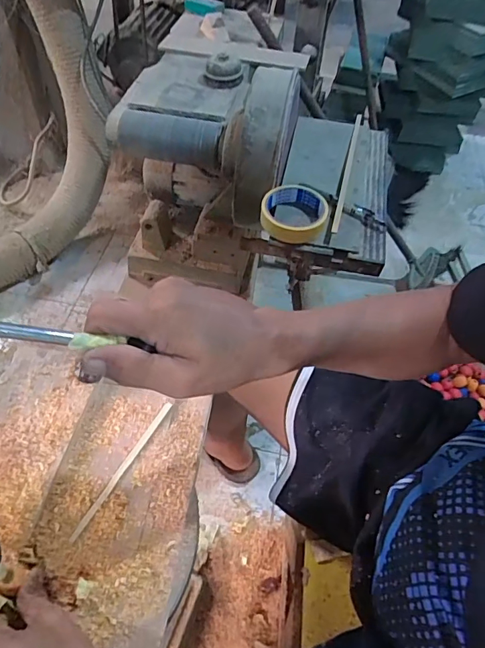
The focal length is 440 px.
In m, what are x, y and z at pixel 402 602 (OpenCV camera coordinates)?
(0.129, 0.225, 0.359)

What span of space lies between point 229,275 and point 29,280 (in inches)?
25.33

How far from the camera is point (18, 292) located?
1.194m

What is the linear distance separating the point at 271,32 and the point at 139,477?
2.790 feet

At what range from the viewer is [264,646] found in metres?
0.739

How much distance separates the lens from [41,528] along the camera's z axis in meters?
0.412

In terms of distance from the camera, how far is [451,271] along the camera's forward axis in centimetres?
128.2

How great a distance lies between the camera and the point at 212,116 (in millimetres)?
704

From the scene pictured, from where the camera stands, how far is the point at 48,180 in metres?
1.494

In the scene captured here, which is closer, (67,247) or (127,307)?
(127,307)

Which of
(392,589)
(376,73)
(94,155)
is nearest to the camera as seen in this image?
(392,589)

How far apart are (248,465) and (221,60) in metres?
0.746

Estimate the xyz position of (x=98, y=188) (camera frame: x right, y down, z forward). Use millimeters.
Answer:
(-414, -387, 1273)

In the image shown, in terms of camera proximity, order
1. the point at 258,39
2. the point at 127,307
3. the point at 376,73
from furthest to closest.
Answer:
the point at 376,73 > the point at 258,39 > the point at 127,307

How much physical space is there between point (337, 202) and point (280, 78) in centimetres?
19.7

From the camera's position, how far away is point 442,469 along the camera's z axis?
0.411 meters

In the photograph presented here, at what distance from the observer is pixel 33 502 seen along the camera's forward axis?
415 millimetres

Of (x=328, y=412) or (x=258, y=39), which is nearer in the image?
(x=328, y=412)

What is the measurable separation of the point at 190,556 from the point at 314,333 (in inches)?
10.10

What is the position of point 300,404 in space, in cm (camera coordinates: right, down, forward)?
(6.2, 8.7, 47.8)

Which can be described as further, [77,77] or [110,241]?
[110,241]

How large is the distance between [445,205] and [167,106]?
108.3 centimetres

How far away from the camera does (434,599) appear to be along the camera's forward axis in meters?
0.336
